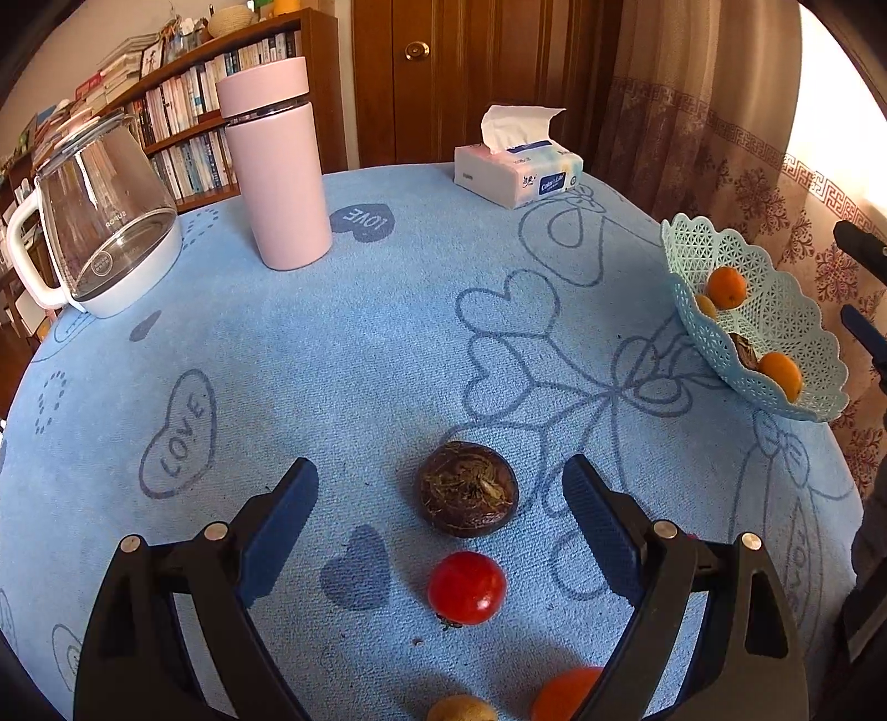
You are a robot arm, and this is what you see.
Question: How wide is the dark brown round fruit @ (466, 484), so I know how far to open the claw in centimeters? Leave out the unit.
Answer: 3.9

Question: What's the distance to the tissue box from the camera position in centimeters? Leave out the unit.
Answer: 28.2

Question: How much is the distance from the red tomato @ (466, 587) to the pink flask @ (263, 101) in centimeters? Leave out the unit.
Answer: 27.0

